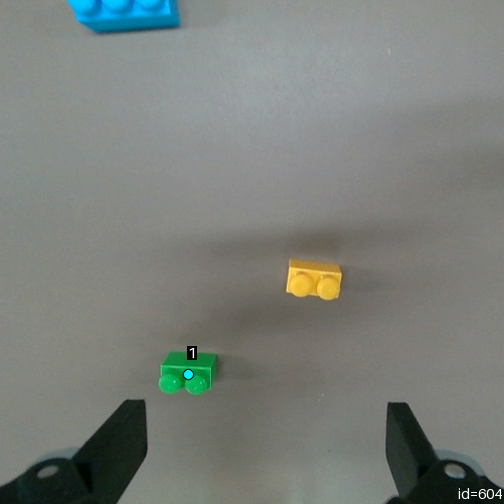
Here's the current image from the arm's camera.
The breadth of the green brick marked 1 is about 6.7 centimetres.
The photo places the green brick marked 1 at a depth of 49.8 centimetres.
